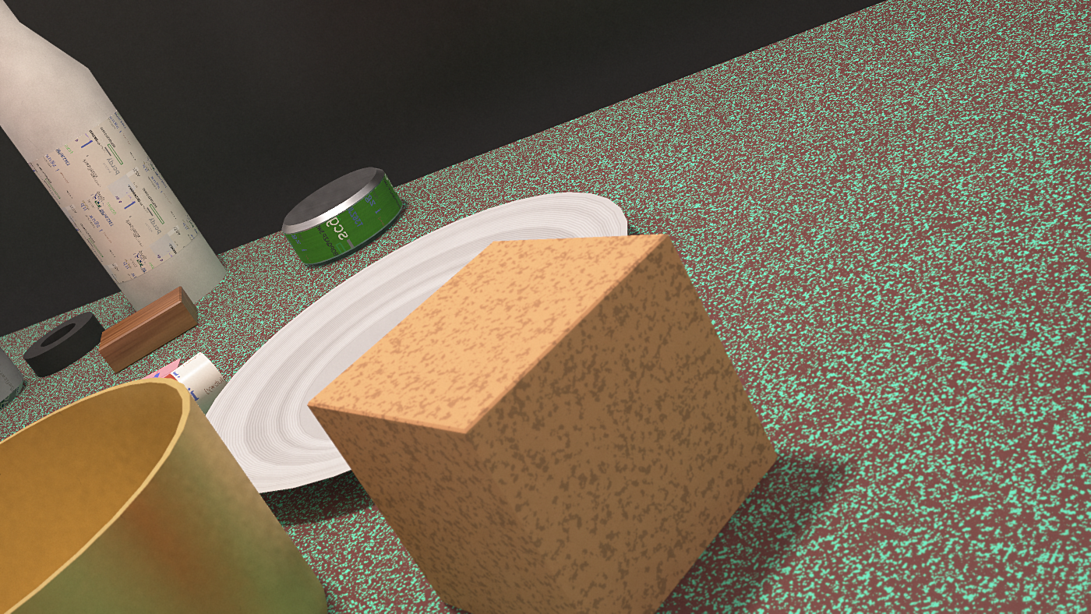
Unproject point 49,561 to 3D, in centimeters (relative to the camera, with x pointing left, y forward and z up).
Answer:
(20.9, 48.4, -10.7)

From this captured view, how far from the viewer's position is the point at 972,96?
0.547m

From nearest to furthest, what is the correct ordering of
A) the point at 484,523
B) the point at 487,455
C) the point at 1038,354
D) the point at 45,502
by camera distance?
the point at 487,455 < the point at 484,523 < the point at 1038,354 < the point at 45,502

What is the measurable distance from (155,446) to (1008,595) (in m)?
0.329

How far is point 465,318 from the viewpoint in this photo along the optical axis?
363 mm

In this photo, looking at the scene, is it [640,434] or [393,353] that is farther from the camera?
[393,353]

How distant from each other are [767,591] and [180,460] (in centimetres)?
19.0

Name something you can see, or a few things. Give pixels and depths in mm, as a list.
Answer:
- block [148,329]: 829 mm

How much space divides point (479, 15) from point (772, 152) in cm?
38.3

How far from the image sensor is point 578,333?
32.3 centimetres

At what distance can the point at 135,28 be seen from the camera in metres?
1.007

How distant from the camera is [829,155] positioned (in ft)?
1.860

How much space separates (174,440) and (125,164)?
54.1cm

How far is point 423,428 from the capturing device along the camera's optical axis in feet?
1.035

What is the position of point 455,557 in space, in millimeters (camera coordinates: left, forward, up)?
(29, 364, -79)

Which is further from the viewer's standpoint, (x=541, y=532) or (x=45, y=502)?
(x=45, y=502)

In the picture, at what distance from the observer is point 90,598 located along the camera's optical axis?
33.7 centimetres

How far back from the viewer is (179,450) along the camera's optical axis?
1.230 ft
